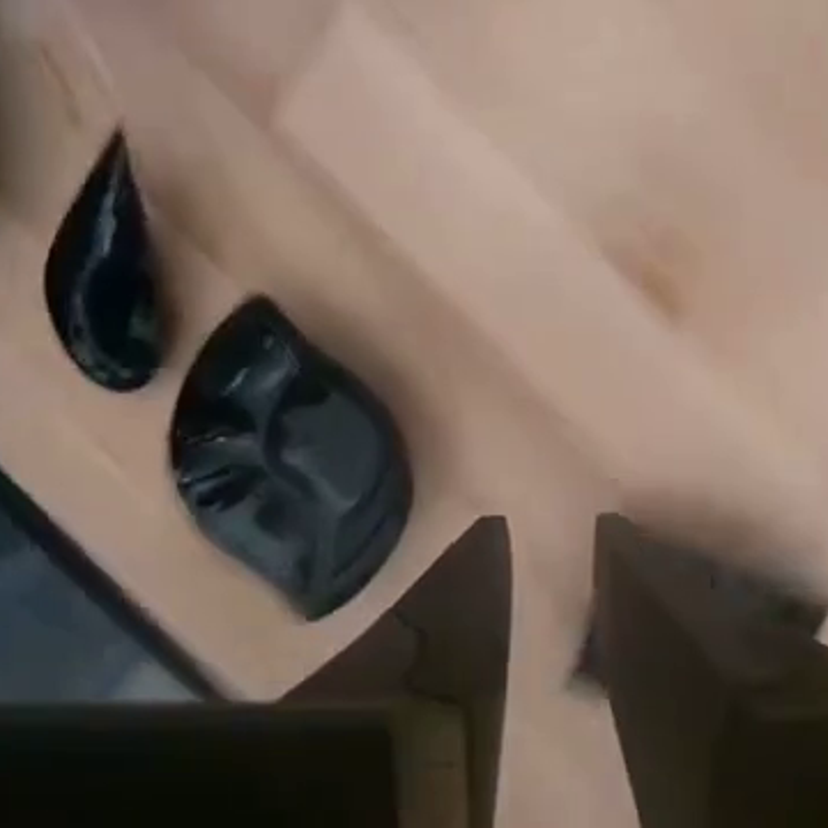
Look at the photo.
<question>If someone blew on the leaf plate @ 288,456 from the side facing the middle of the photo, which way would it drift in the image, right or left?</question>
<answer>left</answer>
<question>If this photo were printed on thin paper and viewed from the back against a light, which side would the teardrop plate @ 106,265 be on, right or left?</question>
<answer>right</answer>
